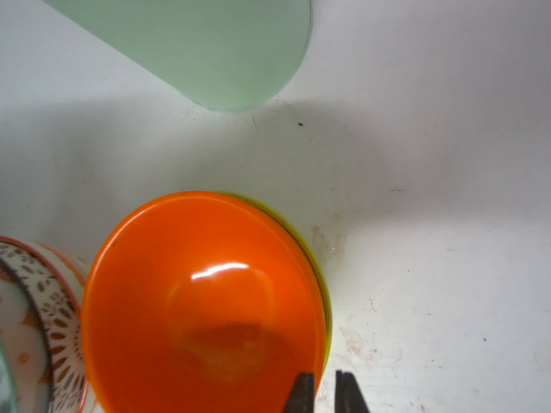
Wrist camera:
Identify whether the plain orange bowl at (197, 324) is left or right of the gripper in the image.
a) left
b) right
a) left
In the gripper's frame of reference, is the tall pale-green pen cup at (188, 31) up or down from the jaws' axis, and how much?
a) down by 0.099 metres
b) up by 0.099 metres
b) up by 0.099 metres
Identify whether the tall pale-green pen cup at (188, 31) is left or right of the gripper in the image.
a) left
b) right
a) left
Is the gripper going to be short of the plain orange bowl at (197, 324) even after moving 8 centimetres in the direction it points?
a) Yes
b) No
b) No
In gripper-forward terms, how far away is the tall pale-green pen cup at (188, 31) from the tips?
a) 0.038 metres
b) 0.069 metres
b) 0.069 metres
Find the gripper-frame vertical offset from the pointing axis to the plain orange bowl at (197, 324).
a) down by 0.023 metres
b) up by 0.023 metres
a) down by 0.023 metres
